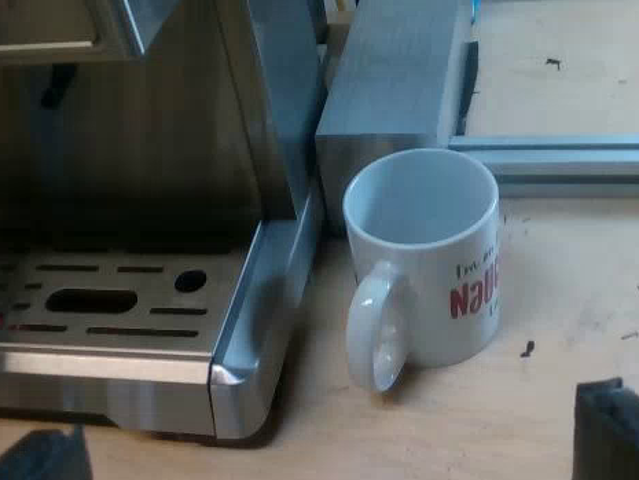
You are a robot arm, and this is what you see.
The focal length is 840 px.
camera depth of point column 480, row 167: 45.3 cm
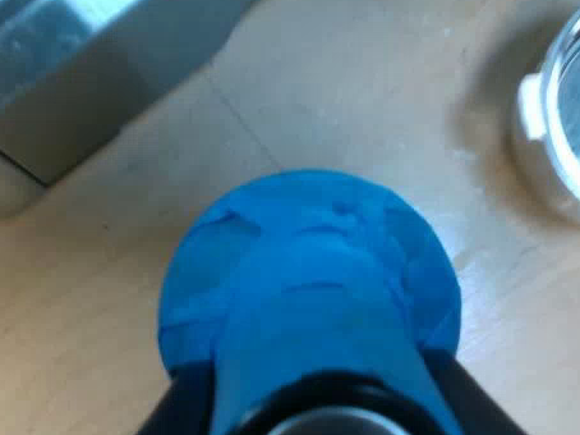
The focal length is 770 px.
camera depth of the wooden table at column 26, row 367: 20.6 cm
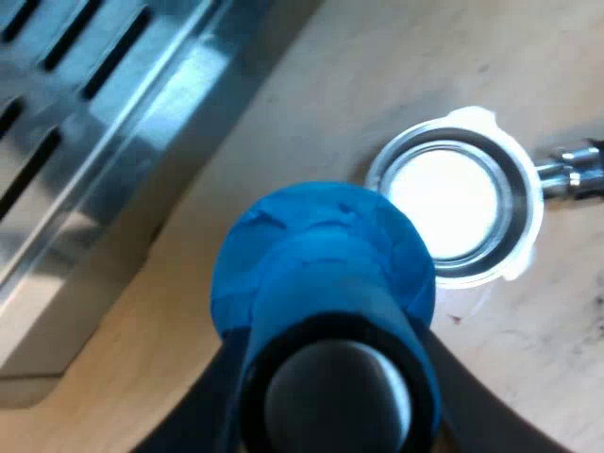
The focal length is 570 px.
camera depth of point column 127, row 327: 23.8 cm
